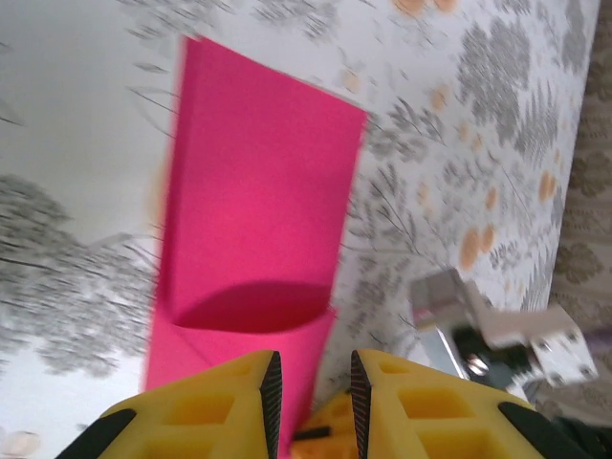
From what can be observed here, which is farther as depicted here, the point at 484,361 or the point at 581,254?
the point at 581,254

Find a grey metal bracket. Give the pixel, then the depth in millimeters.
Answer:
[478,330], 135 millimeters

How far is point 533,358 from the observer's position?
12.9cm

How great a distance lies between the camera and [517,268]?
44.2cm

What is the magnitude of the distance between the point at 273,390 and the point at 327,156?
119mm

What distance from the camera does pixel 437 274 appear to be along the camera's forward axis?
173 mm

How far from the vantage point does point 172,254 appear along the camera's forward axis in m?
0.13

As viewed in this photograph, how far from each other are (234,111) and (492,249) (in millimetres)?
317

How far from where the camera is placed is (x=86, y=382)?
0.393 ft

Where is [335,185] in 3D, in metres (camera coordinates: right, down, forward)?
(0.013, -0.022, 0.187)

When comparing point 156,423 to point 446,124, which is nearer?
point 156,423

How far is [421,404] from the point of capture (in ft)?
0.23

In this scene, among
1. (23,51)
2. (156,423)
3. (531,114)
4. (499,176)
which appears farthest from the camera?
(531,114)

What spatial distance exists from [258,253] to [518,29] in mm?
323

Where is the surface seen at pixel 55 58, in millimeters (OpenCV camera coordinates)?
(-69, -47, 100)

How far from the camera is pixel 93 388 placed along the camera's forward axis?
0.12 meters

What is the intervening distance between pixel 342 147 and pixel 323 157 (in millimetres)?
16

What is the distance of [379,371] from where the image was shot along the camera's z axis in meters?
0.07
